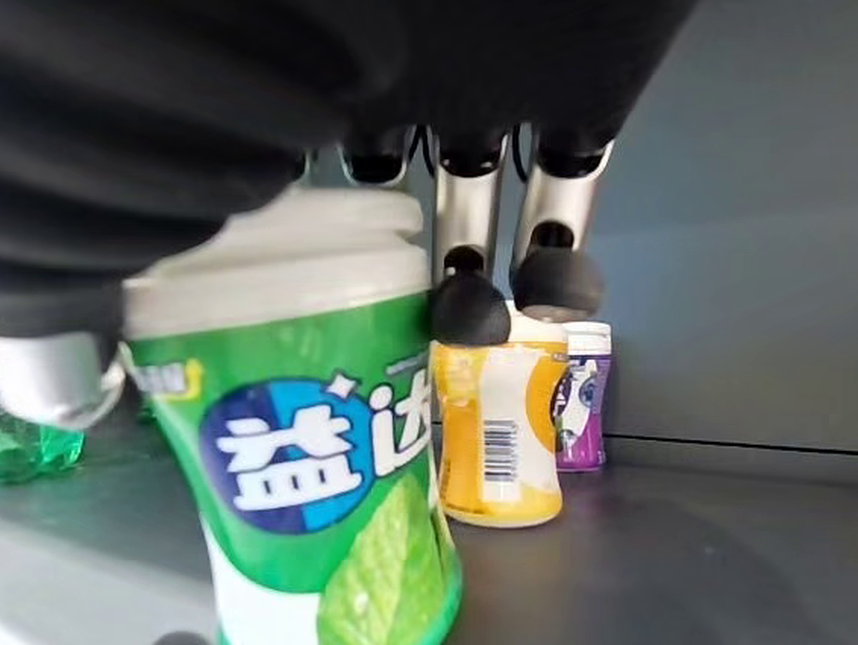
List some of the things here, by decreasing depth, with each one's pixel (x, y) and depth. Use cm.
- purple gum bottle: [578, 405], 27.6 cm
- yellow gum bottle: [499, 468], 18.0 cm

